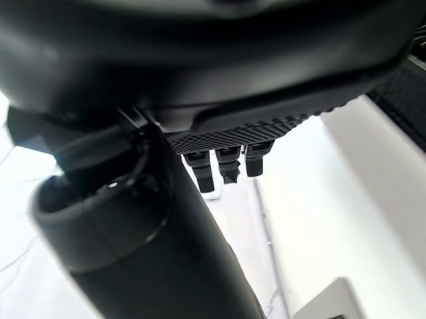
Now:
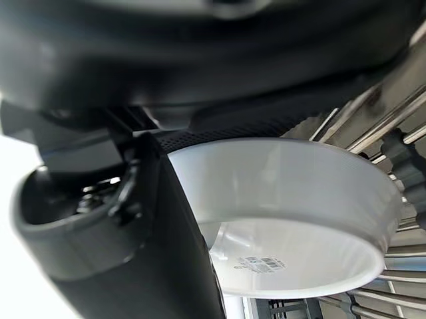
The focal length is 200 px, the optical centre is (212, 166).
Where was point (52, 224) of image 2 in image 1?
on the gripper
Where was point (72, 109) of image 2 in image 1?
on the gripper
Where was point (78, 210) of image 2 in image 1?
on the gripper
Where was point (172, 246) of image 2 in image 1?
on the gripper
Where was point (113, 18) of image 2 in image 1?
on the gripper
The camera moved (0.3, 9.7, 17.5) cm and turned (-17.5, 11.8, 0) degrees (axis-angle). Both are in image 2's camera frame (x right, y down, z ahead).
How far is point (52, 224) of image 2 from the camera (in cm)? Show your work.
In image 1: it moves with the camera, so can't triangulate
Estimated depth ≈ 4.6 cm
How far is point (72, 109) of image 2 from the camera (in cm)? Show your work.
In image 1: it moves with the camera, so can't triangulate
Estimated depth ≈ 5.0 cm
